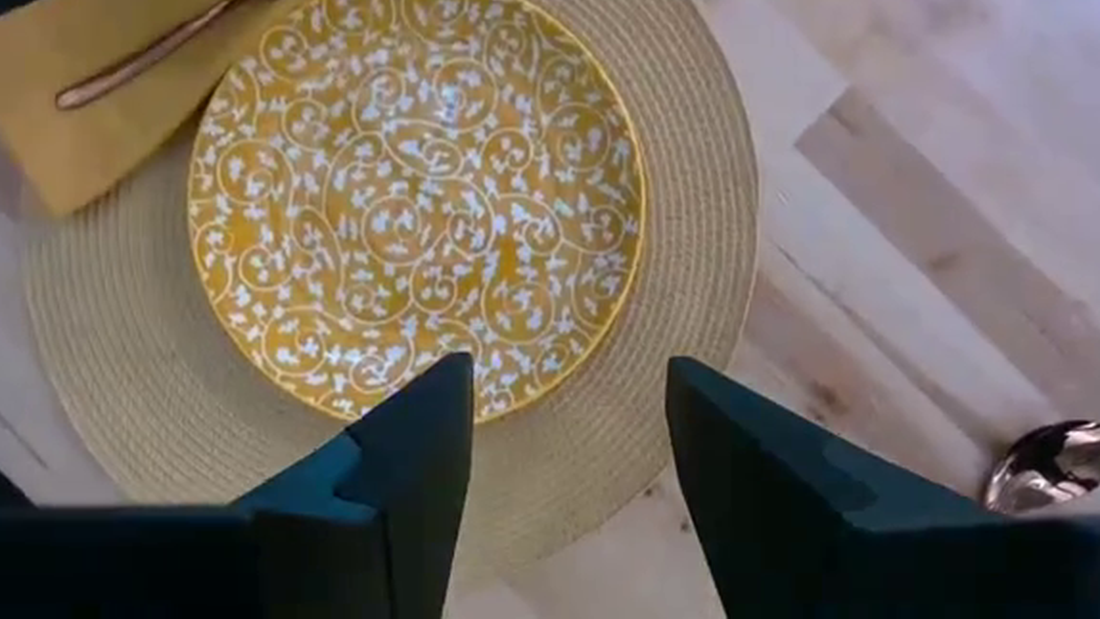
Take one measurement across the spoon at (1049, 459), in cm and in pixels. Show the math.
True span ≈ 4.0 cm
Endpoints: (1041, 426), (1061, 502)
Span in pixels = √((1061 - 1041)² + (502 - 426)²) = 79 px
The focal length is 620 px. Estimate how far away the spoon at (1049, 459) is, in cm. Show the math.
Depth = focal length × true span / span in pixels = 620 × 4.0 / 79 = 31.4 cm
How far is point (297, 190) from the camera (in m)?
0.32
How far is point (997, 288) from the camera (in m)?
0.32
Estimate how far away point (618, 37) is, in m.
0.32
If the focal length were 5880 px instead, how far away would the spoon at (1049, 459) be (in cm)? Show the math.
Depth = focal length × true span / span in pixels = 5880 × 4.0 / 79 = 297.7 cm
